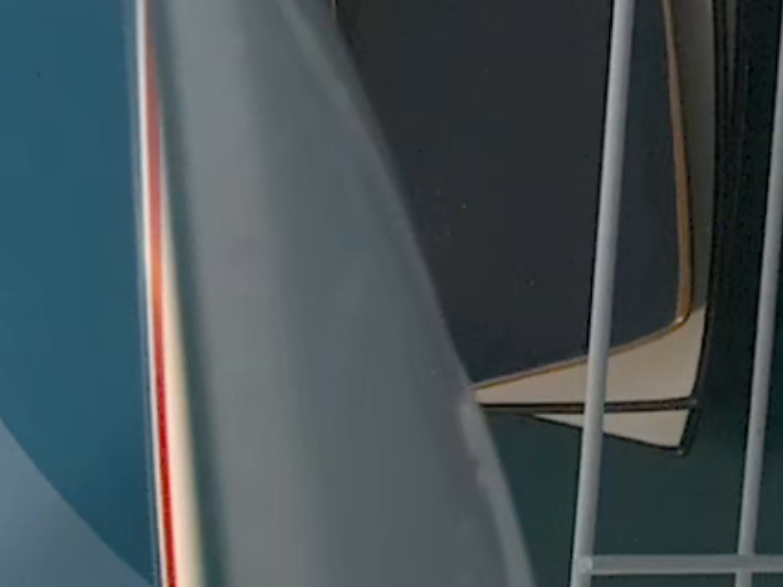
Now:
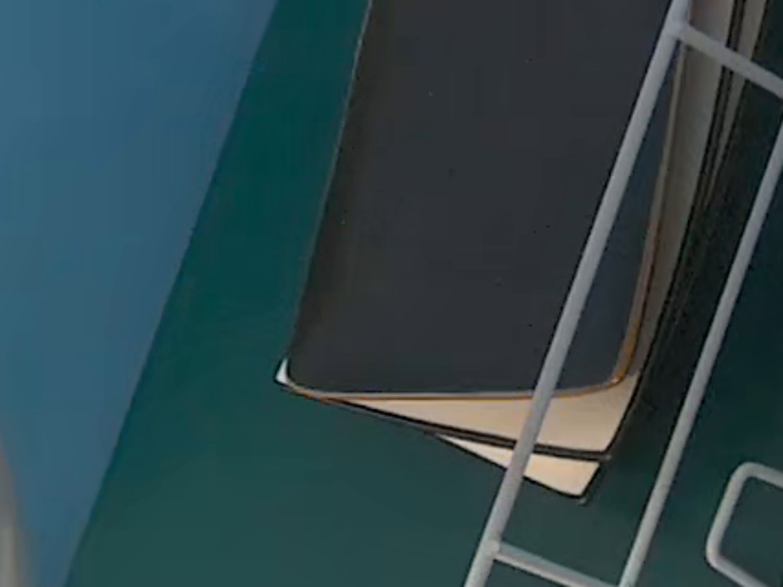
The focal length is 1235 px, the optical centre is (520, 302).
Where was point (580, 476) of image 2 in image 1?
[672, 425]
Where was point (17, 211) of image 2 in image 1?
[62, 294]
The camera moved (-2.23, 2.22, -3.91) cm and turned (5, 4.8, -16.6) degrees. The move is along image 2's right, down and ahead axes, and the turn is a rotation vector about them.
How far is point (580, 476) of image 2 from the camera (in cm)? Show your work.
Same point in image 1: (672, 425)
Lens distortion: small, but non-square pixels can throw off triangulation
Estimated depth ~ 43.8 cm
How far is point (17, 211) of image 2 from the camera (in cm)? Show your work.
Same point in image 1: (62, 294)
Lens distortion: small
Corrected for the turn = (62, 294) rotated by (-5, -4.8, 16.6) degrees = (-51, 252)
Shift in x = -51 - 17 = -68 px
Pixels from centre = -51 - 520 = -571 px
Depth = (focal length * move right - pixels from centre * move ahead) / shift = (1235 * (-2.23) - (-571) * (-3.91)) / (-68) = (-2754.05 - 2232.61) / (-68) = -4986.66 / (-68) = 73.3 cm
